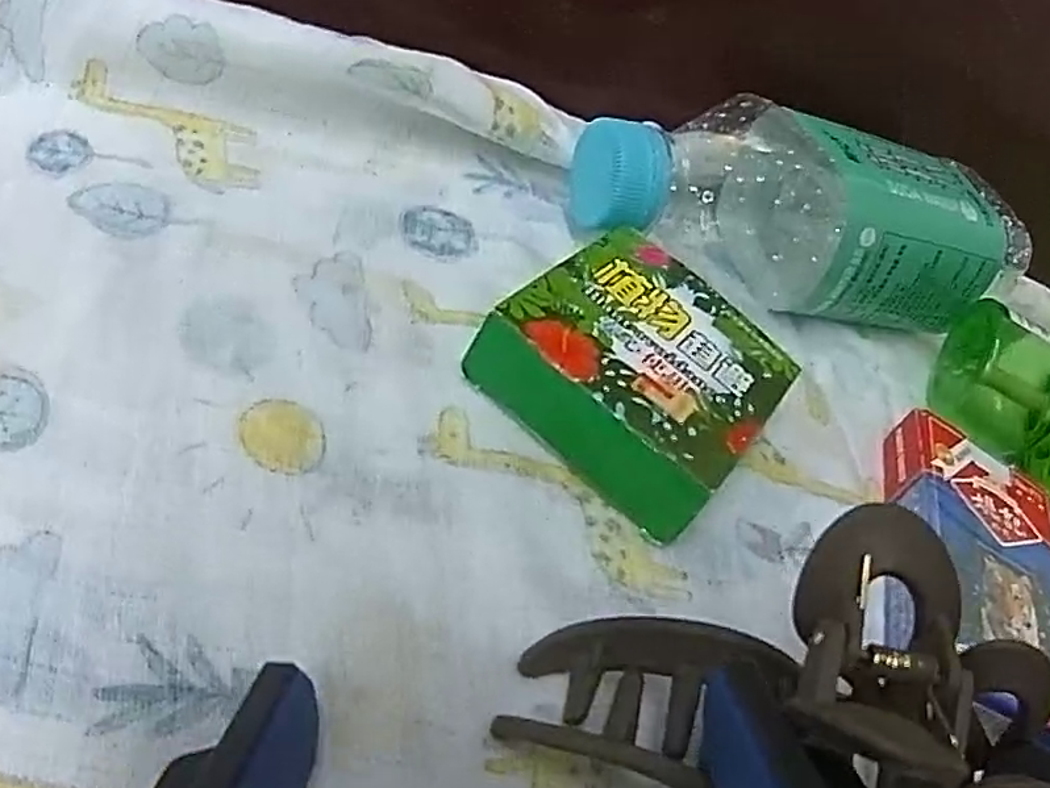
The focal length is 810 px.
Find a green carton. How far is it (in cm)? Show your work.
Pixel: (619, 354)
Edge pixels: (532, 282), (736, 460)
Size in the image = √((736 - 532)² + (460 - 282)²) = 271 px
Real size ≈ 5.7 cm
Depth = focal length · real size / size in the image = 810 · 5.7 / 271 = 17.0 cm
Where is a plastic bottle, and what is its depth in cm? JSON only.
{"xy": [845, 224], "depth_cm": 19.2}
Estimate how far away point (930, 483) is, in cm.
18.6
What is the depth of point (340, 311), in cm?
17.0
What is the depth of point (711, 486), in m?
0.15
